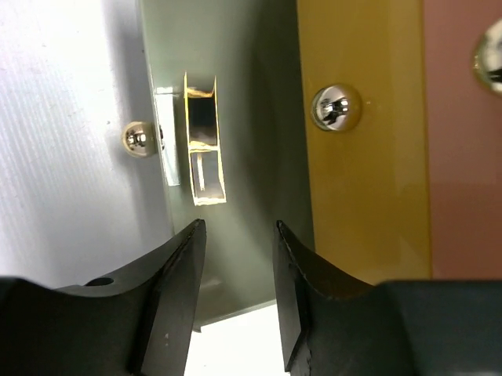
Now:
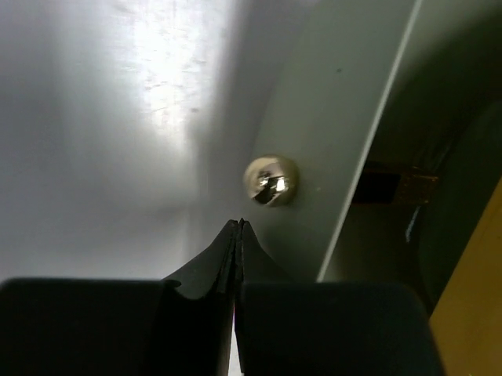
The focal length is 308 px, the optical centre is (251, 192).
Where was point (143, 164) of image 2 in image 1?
[83, 167]
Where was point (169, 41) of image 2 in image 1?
[77, 83]
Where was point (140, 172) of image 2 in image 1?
[82, 173]
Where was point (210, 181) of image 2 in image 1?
[138, 169]
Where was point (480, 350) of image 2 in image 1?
[332, 205]
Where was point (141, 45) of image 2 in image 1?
[59, 89]
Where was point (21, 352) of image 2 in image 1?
on the gripper
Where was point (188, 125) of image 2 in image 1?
[108, 133]
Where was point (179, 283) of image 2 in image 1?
on the gripper
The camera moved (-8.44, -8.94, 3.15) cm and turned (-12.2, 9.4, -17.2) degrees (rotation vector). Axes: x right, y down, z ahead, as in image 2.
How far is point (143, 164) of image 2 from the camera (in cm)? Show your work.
Match in image 1: (83, 167)
Lens distortion: small
Without the rotation = (83, 167) rotated by (12.2, -9.4, 17.2) degrees = (26, 25)
Parallax in y = 25 - 164 = -139 px
Pixels from centre = 25 - 192 = -167 px
Depth = (focal length * move down - pixels from centre * move ahead) / parallax = (308 * (-8.94) - (-167) * 3.15) / (-139) = (-2753.52 - (-526.05)) / (-139) = -2227.47 / (-139) = 16.0 cm
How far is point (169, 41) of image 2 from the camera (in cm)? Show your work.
Match in image 1: (77, 83)
Lens distortion: small
Without the rotation = (77, 83) rotated by (12.2, -9.4, 17.2) degrees = (37, -87)
Parallax in x = 37 - 169 = -132 px
Pixels from centre = 37 - 251 = -214 px
Depth = (focal length * move right - pixels from centre * move ahead) / parallax = (308 * (-8.44) - (-214) * 3.15) / (-132) = (-2599.52 - (-674.1)) / (-132) = -1925.42 / (-132) = 14.6 cm
